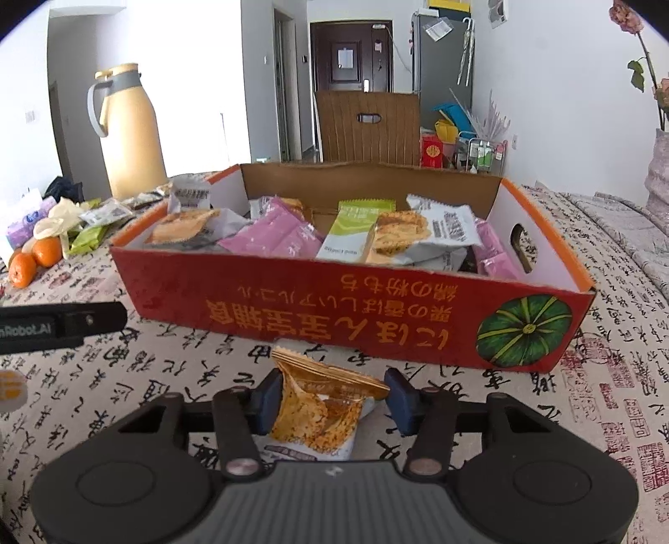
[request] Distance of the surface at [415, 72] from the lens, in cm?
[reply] 221.0 centimetres
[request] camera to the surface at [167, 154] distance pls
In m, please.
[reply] 2.531 metres
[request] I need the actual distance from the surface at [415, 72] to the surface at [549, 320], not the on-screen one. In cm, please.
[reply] 301.9 centimetres
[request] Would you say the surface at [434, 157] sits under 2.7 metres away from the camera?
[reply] yes
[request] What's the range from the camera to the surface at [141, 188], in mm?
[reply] 533 millimetres
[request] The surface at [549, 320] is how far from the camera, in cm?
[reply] 14.4 centimetres
